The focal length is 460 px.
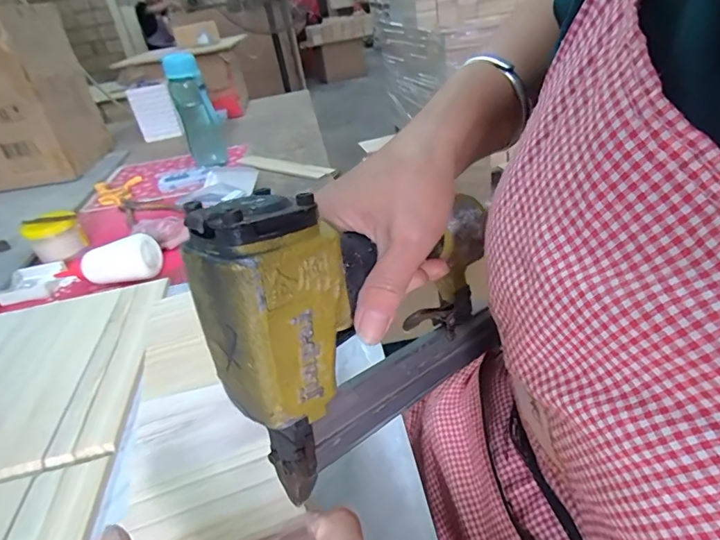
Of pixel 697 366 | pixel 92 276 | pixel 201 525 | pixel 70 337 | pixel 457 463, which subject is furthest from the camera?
pixel 92 276

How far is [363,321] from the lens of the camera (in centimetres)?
23.8

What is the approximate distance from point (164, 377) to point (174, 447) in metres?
0.08

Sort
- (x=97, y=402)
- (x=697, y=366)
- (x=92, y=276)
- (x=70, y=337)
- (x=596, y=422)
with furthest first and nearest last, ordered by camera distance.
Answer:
(x=92, y=276)
(x=70, y=337)
(x=97, y=402)
(x=596, y=422)
(x=697, y=366)

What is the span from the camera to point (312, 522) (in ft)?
0.78

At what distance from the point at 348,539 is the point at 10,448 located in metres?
0.35

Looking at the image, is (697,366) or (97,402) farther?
(97,402)

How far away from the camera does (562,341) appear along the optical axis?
16.3 cm

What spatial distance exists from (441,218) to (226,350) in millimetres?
127

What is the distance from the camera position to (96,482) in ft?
1.20

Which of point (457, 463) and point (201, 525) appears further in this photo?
point (457, 463)

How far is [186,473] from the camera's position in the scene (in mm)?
290

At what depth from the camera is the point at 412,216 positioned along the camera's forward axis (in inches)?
9.21

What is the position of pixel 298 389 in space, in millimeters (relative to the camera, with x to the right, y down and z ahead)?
(-28, 55, 211)

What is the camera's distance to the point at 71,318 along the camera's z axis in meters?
0.56

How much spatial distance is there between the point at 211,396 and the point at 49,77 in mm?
1052

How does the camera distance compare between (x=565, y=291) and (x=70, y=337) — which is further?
(x=70, y=337)

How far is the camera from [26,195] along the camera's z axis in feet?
3.26

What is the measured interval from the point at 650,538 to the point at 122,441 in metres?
0.40

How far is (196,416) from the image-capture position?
0.33 metres

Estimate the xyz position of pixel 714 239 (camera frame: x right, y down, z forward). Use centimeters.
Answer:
(9.6, -0.8, 12.0)

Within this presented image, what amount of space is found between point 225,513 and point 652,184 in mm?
267

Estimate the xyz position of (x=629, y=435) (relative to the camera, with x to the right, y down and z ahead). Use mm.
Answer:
(82, 50, 137)
